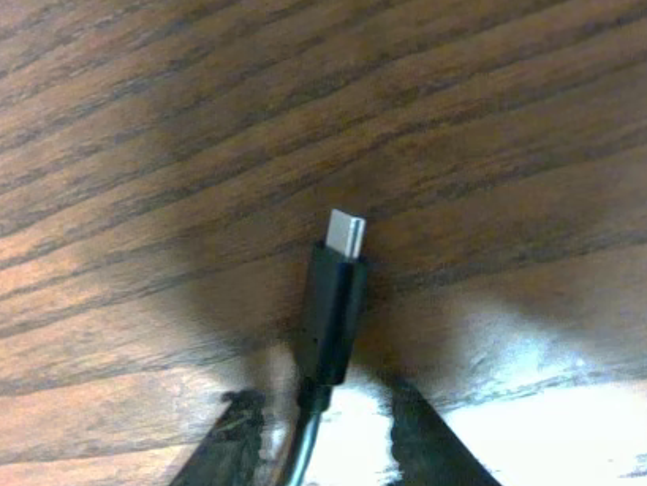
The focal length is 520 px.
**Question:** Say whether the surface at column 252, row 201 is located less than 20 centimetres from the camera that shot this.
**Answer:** yes

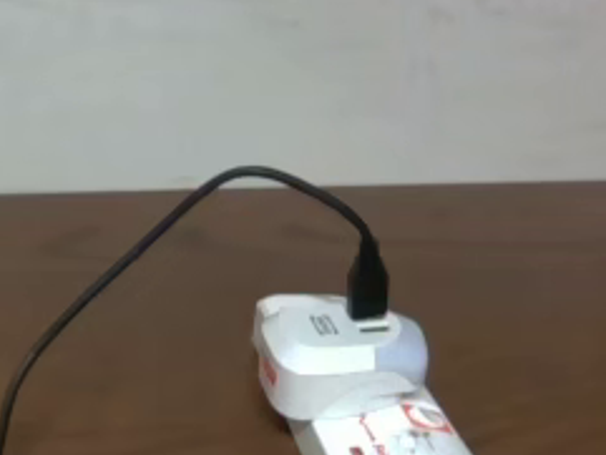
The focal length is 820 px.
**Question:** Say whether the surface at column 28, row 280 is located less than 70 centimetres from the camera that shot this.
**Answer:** yes

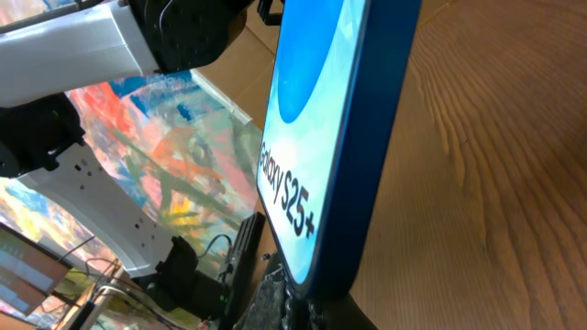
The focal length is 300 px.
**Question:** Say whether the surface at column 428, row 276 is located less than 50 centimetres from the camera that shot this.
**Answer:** yes

